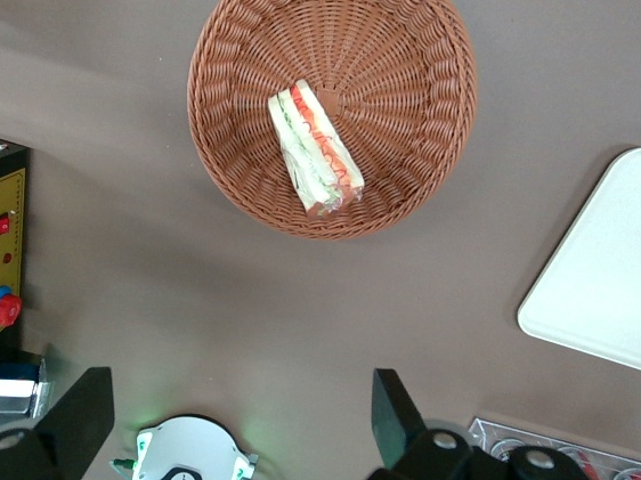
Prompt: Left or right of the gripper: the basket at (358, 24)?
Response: right

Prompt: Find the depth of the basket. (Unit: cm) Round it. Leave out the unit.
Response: 46

